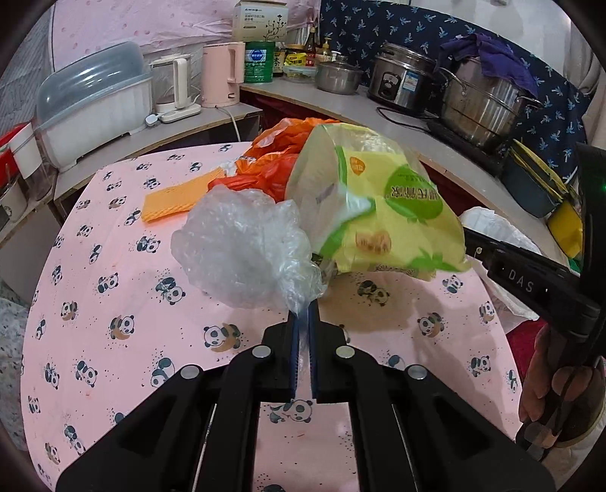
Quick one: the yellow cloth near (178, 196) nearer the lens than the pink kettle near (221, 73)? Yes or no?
Yes.
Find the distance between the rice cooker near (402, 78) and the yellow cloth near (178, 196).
80.0 cm.
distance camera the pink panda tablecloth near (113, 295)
19.7 cm.
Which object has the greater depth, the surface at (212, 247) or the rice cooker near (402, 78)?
The rice cooker near (402, 78).
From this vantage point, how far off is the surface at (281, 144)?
23.8 cm.
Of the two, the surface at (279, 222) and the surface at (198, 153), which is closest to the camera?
The surface at (279, 222).
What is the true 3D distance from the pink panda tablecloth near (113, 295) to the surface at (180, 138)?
50.4 cm.
